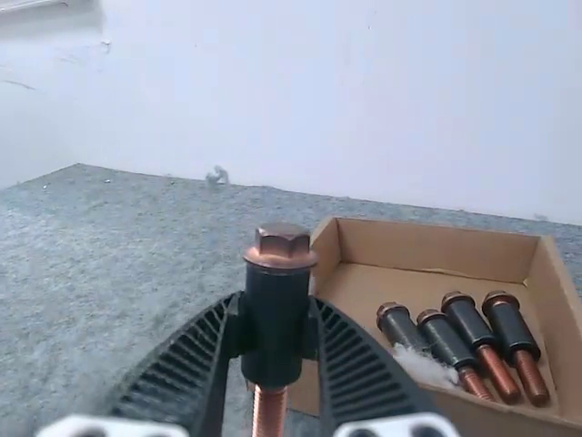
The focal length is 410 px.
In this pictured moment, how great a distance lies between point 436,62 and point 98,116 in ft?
1.582

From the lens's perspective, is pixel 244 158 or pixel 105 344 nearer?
pixel 105 344

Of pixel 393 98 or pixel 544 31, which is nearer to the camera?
pixel 544 31

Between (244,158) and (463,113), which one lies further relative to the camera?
(244,158)

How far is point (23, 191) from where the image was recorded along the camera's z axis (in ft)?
1.847

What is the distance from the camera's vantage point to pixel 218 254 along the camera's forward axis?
1.202 feet

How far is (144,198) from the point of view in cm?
50.9

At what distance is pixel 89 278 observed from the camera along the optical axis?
34.2cm

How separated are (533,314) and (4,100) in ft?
2.730

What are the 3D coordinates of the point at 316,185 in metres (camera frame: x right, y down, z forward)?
(0.020, -0.040, 0.488)

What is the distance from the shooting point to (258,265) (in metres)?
0.110

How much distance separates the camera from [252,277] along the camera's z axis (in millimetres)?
113

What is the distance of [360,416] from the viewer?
0.254 ft

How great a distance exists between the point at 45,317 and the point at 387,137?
34.3 centimetres

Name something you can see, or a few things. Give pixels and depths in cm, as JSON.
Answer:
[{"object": "white wall", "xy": [364, 90], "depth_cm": 42.2}]

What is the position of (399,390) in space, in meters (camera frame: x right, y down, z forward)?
(0.020, 0.035, 0.083)

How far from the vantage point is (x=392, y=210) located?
0.432 metres

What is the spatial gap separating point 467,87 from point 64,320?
384 mm
